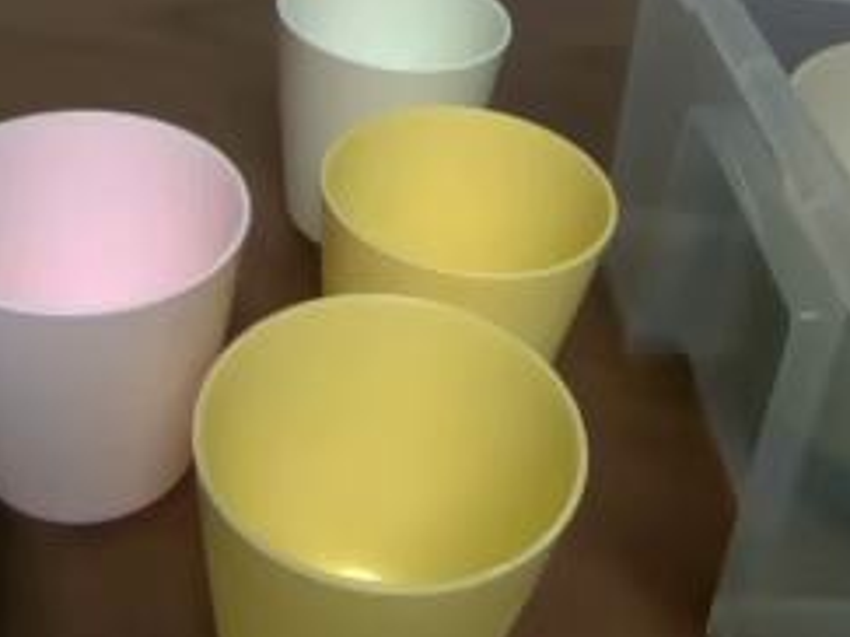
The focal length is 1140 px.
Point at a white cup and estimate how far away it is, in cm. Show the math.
Pixel: (393, 29)
Edges: (281, 101), (487, 93)
Apparent size = sqrt((487 - 281)^2 + (101 - 93)^2) = 206 px
True size: about 6.6 cm
Depth = focal length * true size / apparent size = 1140 * 6.6 / 206 = 36.5 cm
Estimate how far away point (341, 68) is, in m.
0.33
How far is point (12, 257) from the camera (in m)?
0.29
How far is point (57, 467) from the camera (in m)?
0.27
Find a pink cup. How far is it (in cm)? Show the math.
Pixel: (75, 218)
Edges: (48, 113), (157, 493)
Apparent size = sqrt((157 - 48)^2 + (493 - 113)^2) = 395 px
True size: about 9.8 cm
Depth = focal length * true size / apparent size = 1140 * 9.8 / 395 = 28.3 cm
